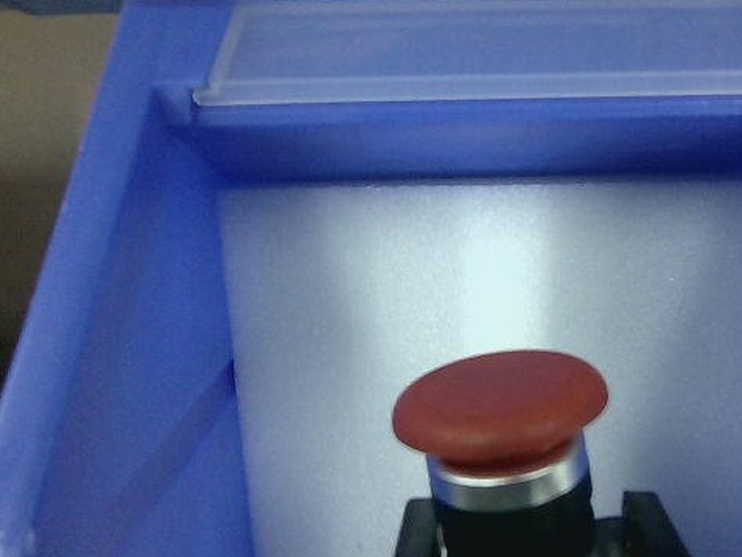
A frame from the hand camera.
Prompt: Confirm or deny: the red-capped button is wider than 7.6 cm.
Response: no

